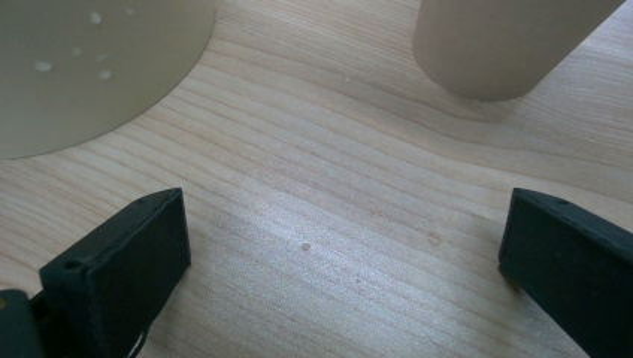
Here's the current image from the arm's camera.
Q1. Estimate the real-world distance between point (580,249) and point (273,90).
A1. About 10.6 cm

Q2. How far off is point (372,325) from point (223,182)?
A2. About 6.5 cm

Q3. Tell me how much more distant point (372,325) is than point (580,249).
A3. About 2.8 cm

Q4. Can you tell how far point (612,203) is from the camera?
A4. About 10.7 cm

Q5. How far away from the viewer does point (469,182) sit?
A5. About 11.0 cm

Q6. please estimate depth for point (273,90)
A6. About 12.8 cm

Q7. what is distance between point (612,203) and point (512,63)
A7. About 5.7 cm

